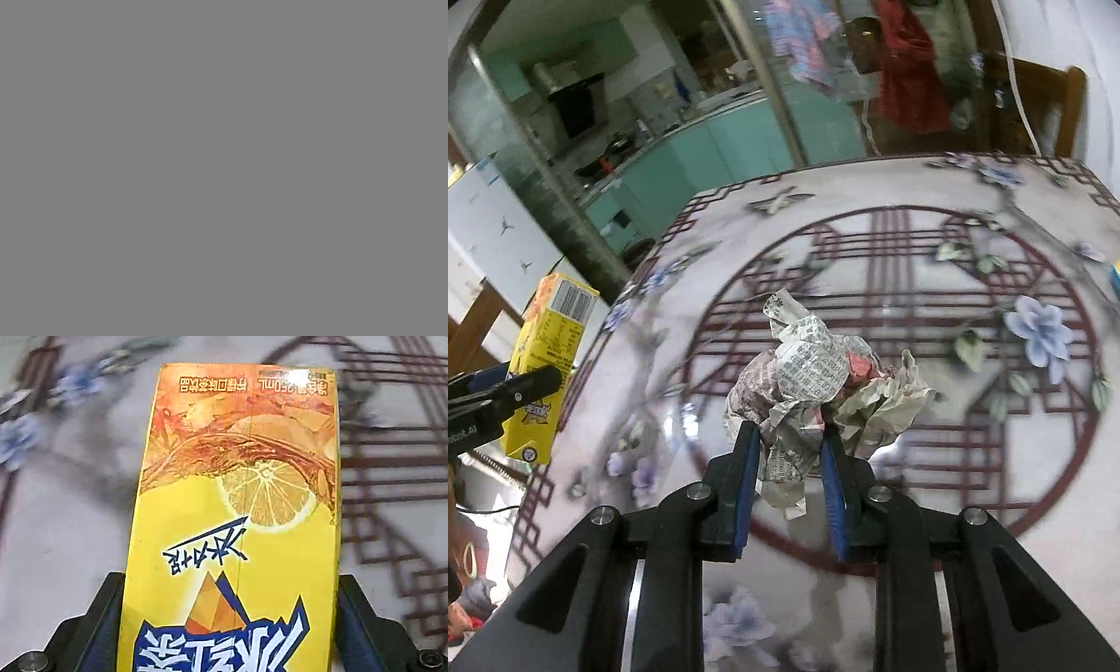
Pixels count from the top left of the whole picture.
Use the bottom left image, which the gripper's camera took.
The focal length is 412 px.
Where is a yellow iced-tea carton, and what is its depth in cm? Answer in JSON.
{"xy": [235, 567], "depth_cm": 10.1}
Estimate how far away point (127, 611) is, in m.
0.10
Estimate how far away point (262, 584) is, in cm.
9.9
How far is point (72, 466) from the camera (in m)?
0.33
